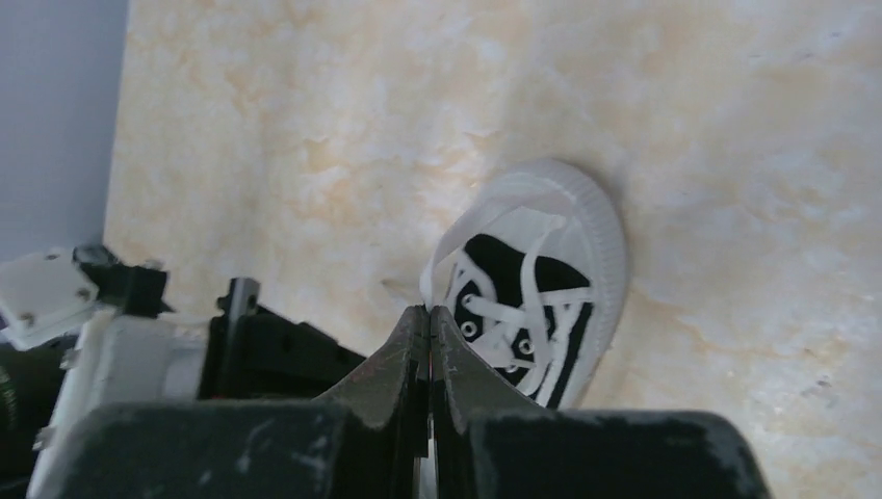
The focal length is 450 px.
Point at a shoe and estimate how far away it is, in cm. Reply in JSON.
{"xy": [534, 300], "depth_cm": 24.2}
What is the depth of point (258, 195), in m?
0.414
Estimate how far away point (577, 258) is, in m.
0.234
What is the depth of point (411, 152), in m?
0.325
